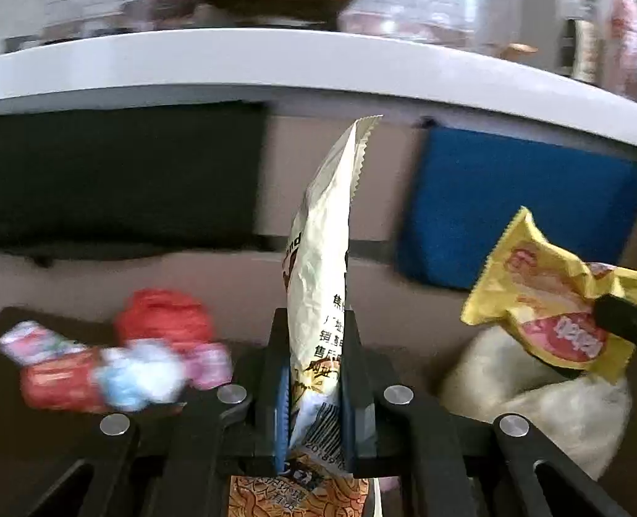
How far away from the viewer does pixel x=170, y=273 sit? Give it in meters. Roughly 0.421 m.
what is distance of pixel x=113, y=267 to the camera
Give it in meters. Roughly 0.414 m.
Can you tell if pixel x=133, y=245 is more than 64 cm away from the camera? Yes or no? No.
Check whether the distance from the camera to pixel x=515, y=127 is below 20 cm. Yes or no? No.
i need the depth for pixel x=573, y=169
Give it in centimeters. Roughly 37.5 cm.
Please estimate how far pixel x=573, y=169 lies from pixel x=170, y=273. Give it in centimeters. Roughly 49.8 cm.
